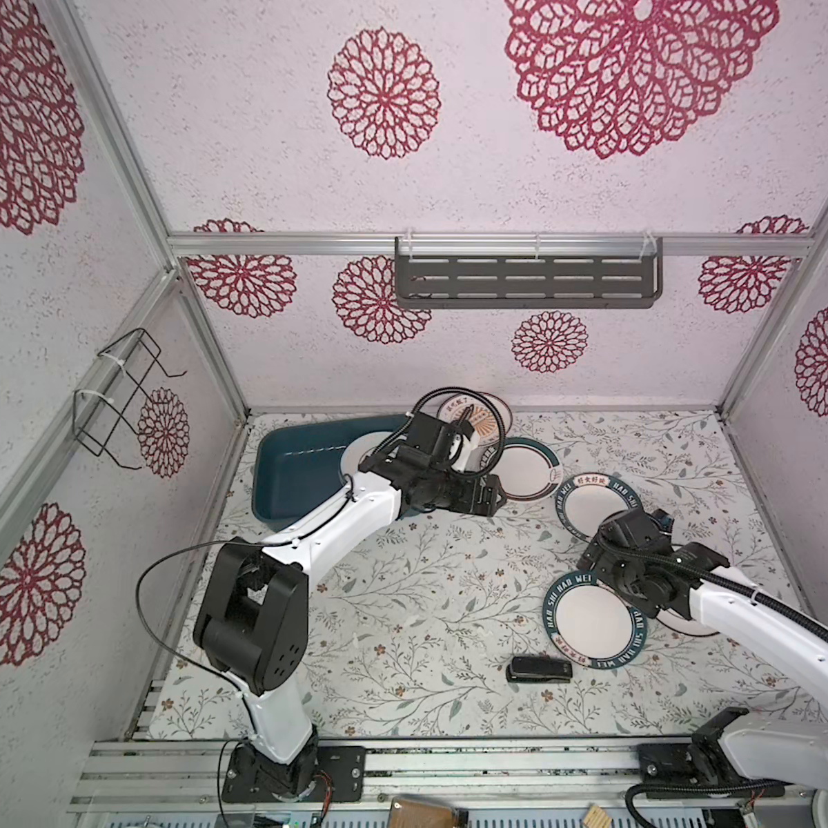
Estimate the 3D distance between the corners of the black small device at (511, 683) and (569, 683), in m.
0.094
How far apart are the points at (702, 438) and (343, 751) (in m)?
0.979
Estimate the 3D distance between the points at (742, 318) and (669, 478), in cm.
38.0
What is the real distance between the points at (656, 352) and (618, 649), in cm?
66.9
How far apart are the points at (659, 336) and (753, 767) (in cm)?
83.7
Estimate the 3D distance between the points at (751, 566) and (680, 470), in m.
0.248
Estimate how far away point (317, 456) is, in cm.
115.5
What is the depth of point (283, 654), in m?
0.488
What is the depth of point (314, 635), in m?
0.896
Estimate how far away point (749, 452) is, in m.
1.221
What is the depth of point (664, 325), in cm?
112.6
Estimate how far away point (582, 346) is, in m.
1.167
